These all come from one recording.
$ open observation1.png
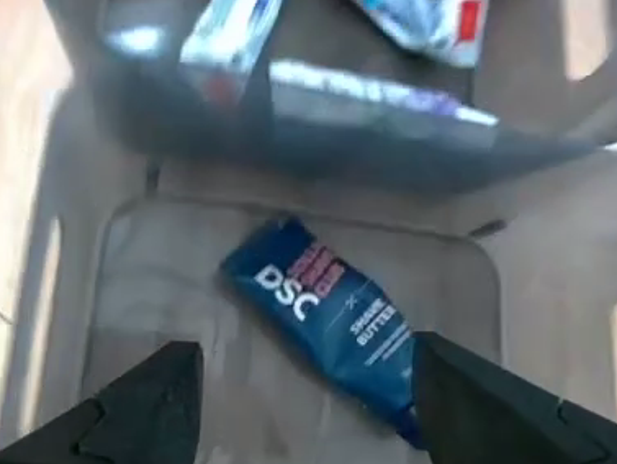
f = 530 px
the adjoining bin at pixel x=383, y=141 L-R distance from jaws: Right 30 millimetres.
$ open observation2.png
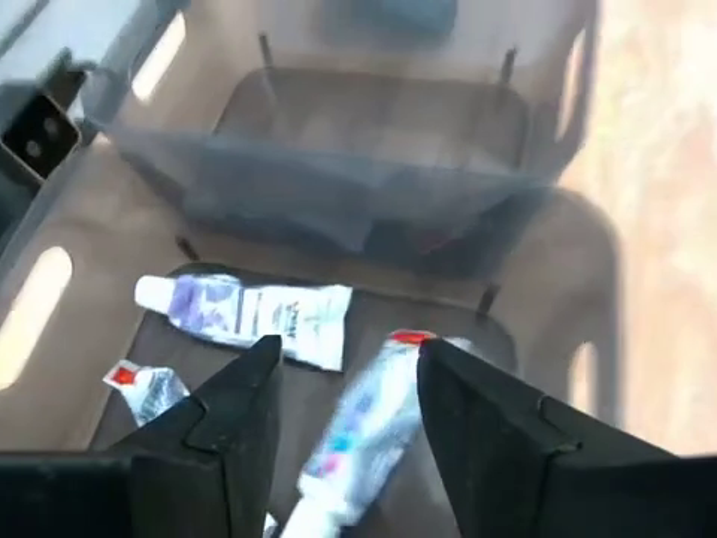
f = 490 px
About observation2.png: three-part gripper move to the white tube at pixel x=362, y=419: Right 12 millimetres / down 59 millimetres / forward 54 millimetres.
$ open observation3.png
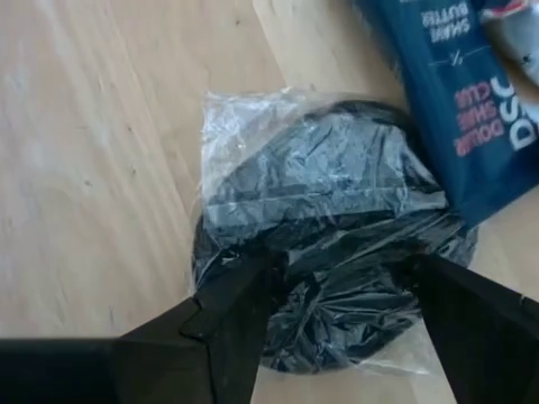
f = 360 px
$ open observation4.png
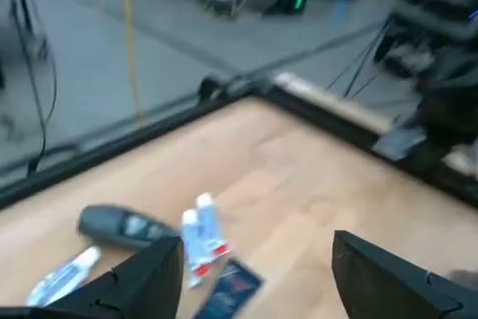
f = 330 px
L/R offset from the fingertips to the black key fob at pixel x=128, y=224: Left 118 millimetres.
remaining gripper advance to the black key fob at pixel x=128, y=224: 221 millimetres.
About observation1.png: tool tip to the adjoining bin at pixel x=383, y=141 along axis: 76 millimetres.
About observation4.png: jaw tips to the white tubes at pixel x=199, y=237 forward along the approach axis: 236 millimetres.
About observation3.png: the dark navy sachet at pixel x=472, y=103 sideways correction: Right 40 millimetres.
